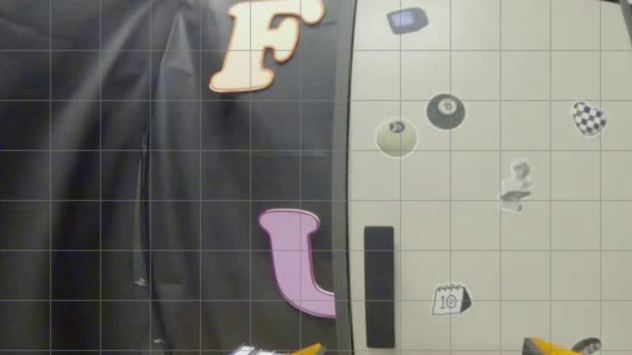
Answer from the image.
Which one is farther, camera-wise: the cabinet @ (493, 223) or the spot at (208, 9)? Looks like the spot at (208, 9).
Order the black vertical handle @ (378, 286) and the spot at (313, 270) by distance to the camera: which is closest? Looks like the black vertical handle @ (378, 286).
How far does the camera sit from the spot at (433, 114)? That's 36.0 centimeters.
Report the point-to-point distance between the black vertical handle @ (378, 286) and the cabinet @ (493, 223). Looks like 13.8 centimeters.
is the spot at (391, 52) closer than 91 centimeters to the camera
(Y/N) Y.
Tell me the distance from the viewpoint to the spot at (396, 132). Looks like 36.8 centimeters.
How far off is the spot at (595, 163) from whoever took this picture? The spot at (595, 163) sits about 30.8 centimeters away.
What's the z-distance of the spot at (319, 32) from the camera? I'd estimate 89.5 centimeters.
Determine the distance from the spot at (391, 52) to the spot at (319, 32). Around 58.9 centimeters, point to point.
